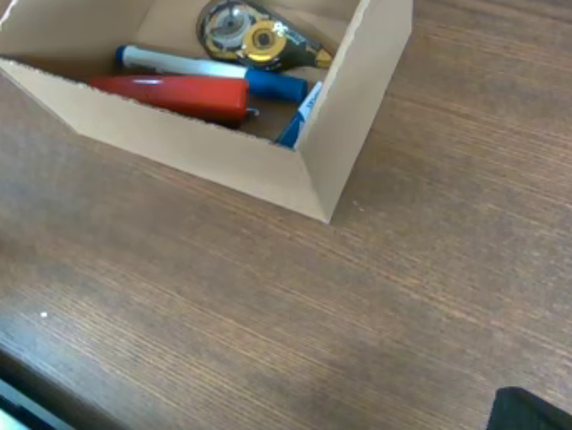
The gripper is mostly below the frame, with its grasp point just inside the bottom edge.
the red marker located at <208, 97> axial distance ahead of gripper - 25.1 centimeters.
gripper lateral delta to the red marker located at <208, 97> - Left by 1.5 centimeters.
